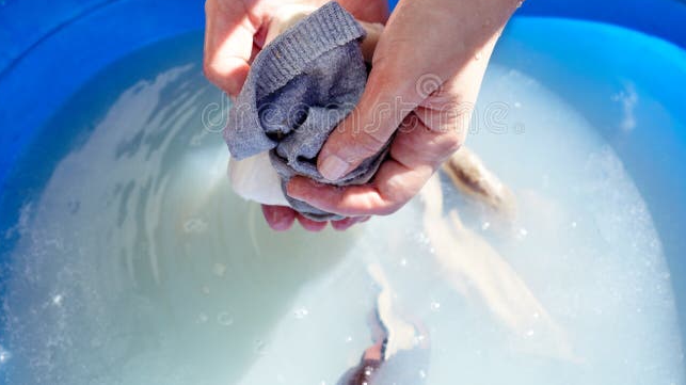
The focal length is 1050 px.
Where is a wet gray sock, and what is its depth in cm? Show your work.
Position in the image: (302, 99)
Opposite edges: (289, 204), (332, 1)
Apparent size = √((332 - 289)² + (204 - 1)²) = 208 px
Real size ≈ 12.0 cm
Depth = focal length · real size / apparent size = 1050 · 12.0 / 208 = 60.6 cm
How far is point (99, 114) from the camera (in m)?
0.836
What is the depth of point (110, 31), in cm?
83.8
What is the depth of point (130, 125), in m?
0.837
